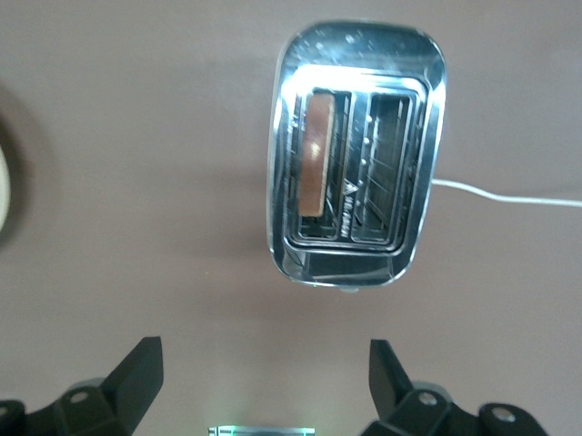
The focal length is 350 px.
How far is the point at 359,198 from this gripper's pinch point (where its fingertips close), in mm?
211

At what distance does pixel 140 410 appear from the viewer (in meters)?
0.13

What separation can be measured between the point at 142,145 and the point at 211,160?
0.10 metres

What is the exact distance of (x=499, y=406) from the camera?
0.326ft

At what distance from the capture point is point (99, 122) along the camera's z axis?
0.49 meters

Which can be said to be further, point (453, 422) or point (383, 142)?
point (383, 142)

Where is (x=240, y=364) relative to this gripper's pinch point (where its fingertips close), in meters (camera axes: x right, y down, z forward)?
(-0.080, 0.191, 0.441)

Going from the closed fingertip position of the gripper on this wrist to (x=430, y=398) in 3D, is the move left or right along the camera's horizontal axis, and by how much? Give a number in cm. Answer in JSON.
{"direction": "right", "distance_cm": 5.2}

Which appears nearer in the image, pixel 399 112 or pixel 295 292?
pixel 399 112

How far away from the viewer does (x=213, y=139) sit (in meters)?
0.50

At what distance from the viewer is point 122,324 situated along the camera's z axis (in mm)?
580

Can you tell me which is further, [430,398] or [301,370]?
[301,370]

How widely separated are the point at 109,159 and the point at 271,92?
251 millimetres

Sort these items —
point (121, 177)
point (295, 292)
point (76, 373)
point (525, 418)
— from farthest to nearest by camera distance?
point (76, 373) → point (295, 292) → point (121, 177) → point (525, 418)

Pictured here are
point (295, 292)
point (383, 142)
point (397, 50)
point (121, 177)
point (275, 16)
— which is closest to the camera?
point (397, 50)

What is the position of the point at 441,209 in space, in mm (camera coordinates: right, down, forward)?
(223, -15, 529)

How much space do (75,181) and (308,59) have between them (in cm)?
40.0

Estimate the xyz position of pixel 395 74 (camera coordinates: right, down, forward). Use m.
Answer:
(0.089, -0.127, 0.305)

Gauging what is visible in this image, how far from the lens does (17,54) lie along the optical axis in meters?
0.46

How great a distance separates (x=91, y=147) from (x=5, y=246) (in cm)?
21.8

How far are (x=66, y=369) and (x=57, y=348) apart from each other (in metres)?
0.04

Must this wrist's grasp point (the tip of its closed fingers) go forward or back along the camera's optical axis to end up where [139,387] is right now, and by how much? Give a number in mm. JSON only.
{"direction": "back", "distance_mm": 36}

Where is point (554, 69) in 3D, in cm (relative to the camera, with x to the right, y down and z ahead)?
(35.4, -20.4, 47.3)

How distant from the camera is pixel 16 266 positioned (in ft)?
1.80

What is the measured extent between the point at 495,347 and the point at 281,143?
1.761ft

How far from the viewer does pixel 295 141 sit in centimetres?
32.3

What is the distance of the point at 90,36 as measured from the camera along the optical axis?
0.46 meters
